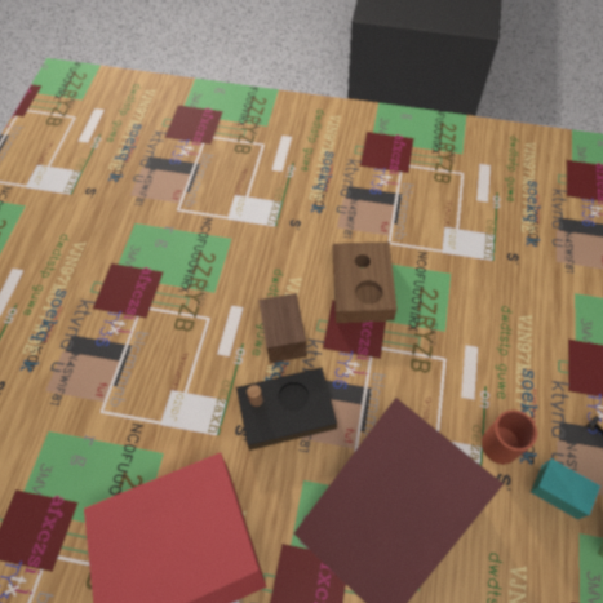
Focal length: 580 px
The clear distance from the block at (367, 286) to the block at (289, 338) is 3.5 centimetres.
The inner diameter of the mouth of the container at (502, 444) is 3.1 centimetres.
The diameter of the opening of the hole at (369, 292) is 2.7 centimetres.
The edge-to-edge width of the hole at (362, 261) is 1.6 centimetres.
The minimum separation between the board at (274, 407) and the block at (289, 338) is 2.1 centimetres.
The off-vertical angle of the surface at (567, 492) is 89 deg.
